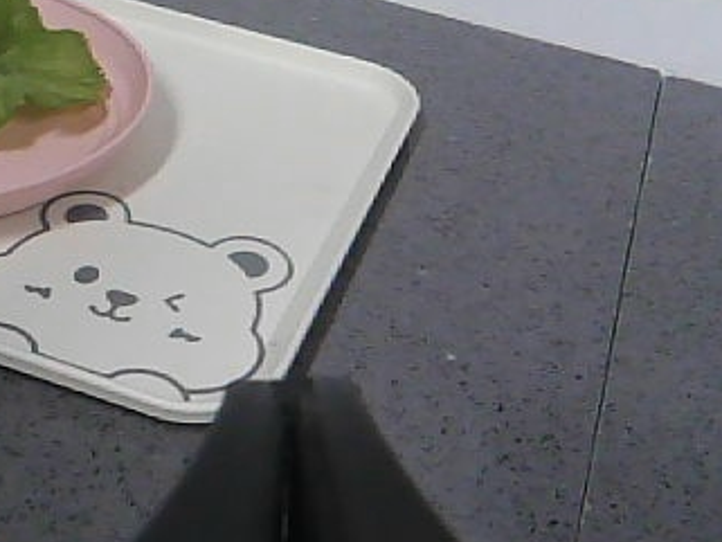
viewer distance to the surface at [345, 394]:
0.111 m
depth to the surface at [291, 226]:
0.461 m
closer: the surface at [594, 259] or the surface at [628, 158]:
The surface at [594, 259]
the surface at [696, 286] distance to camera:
0.481 m
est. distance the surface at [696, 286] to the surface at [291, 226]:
0.172 m
